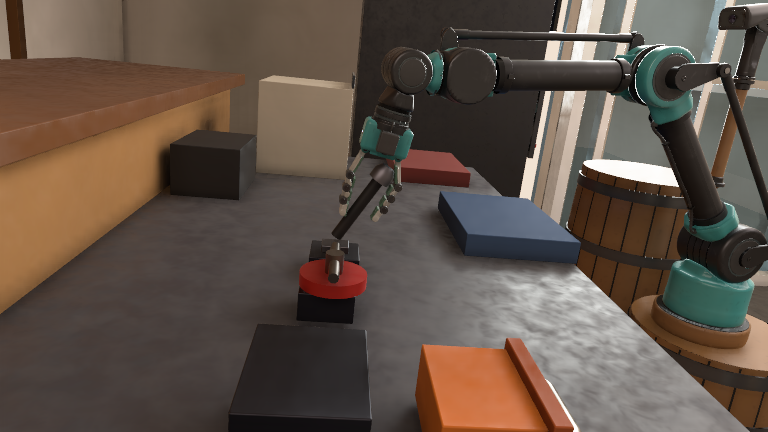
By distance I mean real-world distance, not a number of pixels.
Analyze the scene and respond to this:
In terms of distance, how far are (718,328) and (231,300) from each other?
3.353 ft

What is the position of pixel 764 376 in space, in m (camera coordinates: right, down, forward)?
(0.774, 0.326, 1.095)

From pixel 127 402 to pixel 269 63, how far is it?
2.990m

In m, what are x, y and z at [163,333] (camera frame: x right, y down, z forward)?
(-0.300, 0.160, 0.733)

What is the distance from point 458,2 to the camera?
239.1 cm

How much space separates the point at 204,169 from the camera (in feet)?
4.391

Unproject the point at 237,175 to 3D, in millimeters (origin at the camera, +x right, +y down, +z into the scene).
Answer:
(-367, -101, 1348)

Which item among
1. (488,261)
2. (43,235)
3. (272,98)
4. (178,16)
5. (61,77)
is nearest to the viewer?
(43,235)

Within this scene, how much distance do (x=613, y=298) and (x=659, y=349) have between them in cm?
71.8

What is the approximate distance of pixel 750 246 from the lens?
113.3 cm

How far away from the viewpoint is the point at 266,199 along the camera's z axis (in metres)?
1.402

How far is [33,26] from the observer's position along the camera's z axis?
90.70 inches

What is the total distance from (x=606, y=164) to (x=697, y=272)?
0.543 metres

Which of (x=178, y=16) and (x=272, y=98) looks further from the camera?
(x=178, y=16)

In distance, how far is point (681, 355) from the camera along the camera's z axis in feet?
3.769

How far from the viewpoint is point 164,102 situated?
1.193 meters

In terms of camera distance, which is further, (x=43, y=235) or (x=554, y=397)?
(x=43, y=235)

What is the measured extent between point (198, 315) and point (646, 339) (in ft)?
2.293

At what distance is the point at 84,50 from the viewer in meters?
2.766

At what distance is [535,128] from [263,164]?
1498mm

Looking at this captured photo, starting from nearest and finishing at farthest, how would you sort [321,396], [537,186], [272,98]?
[321,396], [272,98], [537,186]

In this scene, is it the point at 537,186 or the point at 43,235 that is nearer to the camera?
the point at 43,235

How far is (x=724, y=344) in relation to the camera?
1160mm
